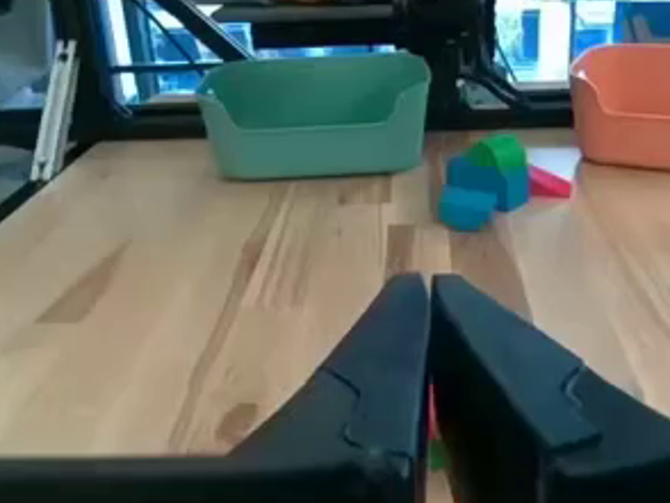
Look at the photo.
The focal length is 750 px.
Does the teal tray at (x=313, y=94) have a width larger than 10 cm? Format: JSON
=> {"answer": true}
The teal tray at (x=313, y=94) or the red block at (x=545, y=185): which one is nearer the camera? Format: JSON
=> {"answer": "red block"}
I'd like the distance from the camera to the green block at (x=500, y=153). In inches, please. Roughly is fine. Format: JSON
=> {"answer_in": 22}
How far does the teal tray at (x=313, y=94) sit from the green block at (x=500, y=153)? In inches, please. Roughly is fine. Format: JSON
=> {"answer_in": 10}
